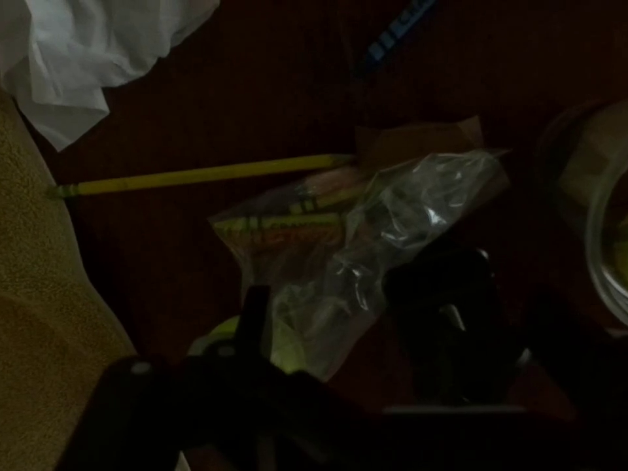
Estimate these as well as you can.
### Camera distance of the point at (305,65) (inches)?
Roughly 10 in.

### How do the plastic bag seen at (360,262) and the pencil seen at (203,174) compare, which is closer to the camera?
The nearer one is the plastic bag.

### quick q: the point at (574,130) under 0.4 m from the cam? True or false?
True

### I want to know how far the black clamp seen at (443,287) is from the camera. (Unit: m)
The camera is 0.22 m from the black clamp seen at (443,287).

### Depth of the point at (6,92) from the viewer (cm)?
Approximately 25 cm.

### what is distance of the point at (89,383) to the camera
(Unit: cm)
31 cm, roughly.

